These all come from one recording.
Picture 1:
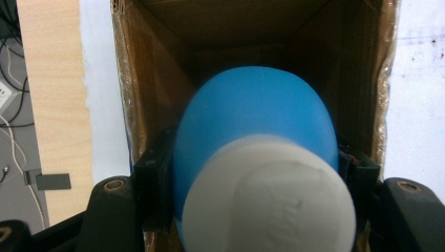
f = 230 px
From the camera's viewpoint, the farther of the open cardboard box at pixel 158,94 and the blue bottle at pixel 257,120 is the open cardboard box.
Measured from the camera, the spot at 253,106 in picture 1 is 6.7 cm away.
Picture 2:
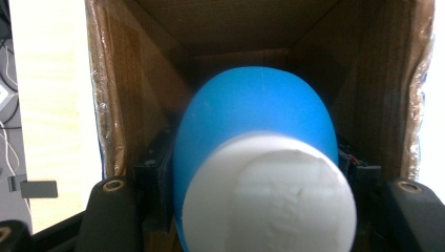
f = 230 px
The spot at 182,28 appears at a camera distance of 11.9 cm.
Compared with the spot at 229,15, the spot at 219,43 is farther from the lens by 7.7 cm.
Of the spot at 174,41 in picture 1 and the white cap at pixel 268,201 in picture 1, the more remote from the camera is the spot at 174,41 in picture 1.
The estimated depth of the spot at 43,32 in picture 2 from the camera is 25.7 cm.
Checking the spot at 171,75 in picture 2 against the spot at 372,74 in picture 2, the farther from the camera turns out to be the spot at 171,75 in picture 2.
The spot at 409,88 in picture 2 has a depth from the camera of 6.3 cm.
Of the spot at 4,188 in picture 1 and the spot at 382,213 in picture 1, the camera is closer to the spot at 382,213 in picture 1.
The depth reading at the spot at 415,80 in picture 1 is 23.7 cm.
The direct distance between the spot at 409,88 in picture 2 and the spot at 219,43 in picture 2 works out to 13.9 cm.
